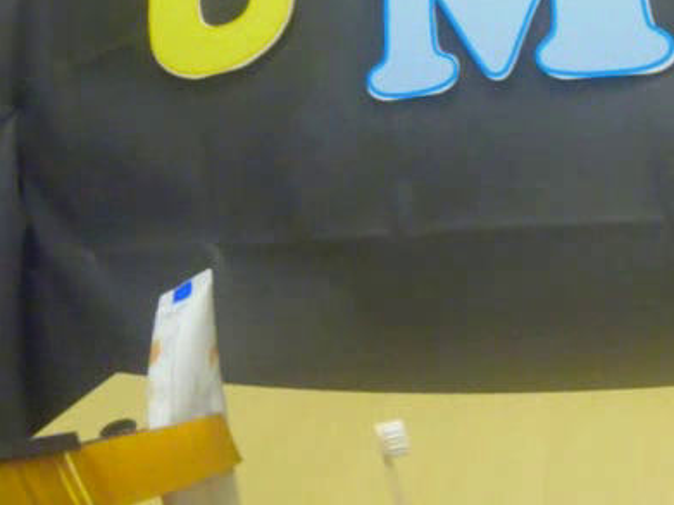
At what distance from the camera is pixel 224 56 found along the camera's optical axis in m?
0.78

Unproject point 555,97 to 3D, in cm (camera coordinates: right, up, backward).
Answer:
(23.2, 20.1, -56.6)

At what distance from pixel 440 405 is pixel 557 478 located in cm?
19.0

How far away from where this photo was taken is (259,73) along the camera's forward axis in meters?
0.76

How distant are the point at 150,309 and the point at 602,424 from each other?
2.426ft

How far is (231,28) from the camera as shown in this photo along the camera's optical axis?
765mm

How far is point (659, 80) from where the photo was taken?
19.63 inches

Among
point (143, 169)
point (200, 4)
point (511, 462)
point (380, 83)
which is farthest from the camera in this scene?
point (143, 169)

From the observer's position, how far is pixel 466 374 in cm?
69.8

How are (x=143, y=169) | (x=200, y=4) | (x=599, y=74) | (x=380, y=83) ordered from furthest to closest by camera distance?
(x=143, y=169) → (x=200, y=4) → (x=380, y=83) → (x=599, y=74)

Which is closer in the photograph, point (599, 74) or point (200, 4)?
point (599, 74)

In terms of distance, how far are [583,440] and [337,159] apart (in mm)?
485

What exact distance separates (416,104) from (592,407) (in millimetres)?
447

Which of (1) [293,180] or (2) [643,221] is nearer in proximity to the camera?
(2) [643,221]

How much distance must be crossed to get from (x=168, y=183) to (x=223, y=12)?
301mm

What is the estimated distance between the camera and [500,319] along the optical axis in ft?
2.15

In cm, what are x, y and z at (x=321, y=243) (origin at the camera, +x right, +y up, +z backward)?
(-2.2, 1.3, -76.1)

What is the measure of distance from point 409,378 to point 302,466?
26.0 centimetres

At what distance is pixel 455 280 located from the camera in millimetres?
675

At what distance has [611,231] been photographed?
56.3cm

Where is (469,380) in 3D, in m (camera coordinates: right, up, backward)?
(0.167, -0.190, -0.698)

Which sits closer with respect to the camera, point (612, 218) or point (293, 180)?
point (612, 218)

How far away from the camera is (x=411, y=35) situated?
0.64 metres
